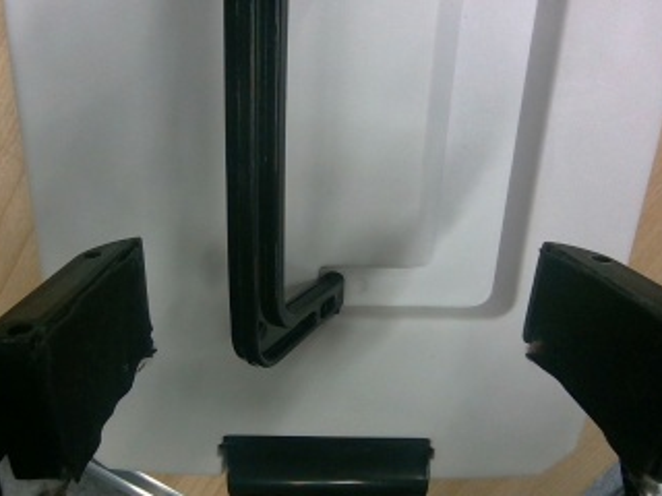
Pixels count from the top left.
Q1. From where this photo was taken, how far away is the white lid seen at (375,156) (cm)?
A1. about 14.1 centimetres

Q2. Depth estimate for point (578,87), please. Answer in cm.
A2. about 13.7 centimetres

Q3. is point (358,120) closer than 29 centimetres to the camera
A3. yes

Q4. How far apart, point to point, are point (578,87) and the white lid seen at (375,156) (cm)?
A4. about 6.2 centimetres

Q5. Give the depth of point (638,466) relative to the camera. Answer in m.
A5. about 0.076 metres

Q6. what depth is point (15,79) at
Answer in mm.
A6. about 126 millimetres

